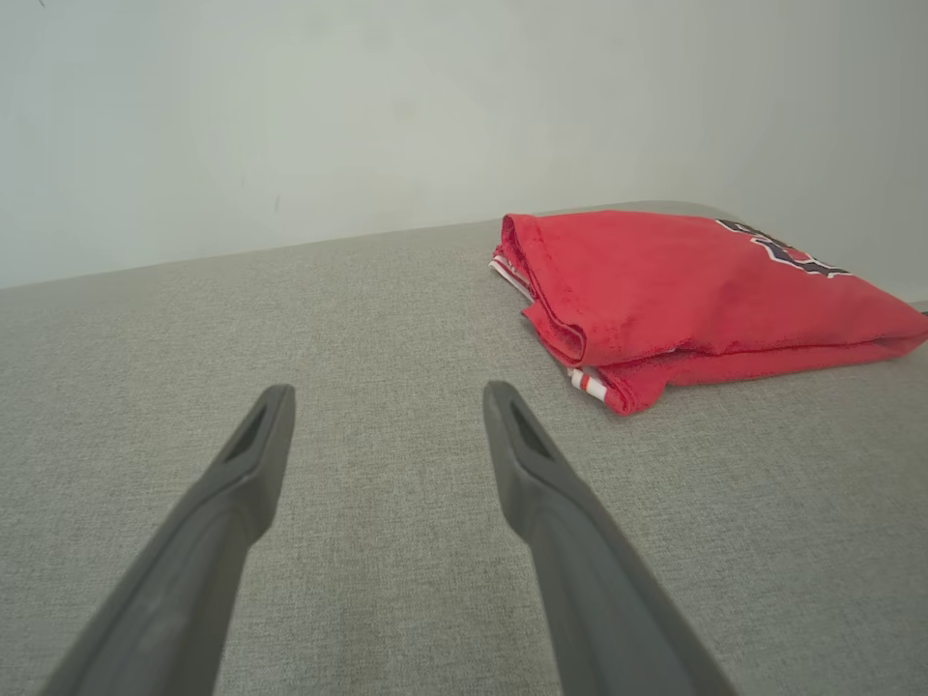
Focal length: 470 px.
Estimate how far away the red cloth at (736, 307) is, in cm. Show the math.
Actual size ~ 21.2 cm
Edges: (525, 316), (901, 301)
Apparent size = sqrt((901 - 525)**2 + (316 - 301)**2) = 376 px
Depth = focal length * actual size / apparent size = 470 * 21.2 / 376 = 26.5 cm
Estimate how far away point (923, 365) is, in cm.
24.6
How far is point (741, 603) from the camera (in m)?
0.166
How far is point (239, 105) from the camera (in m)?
0.534
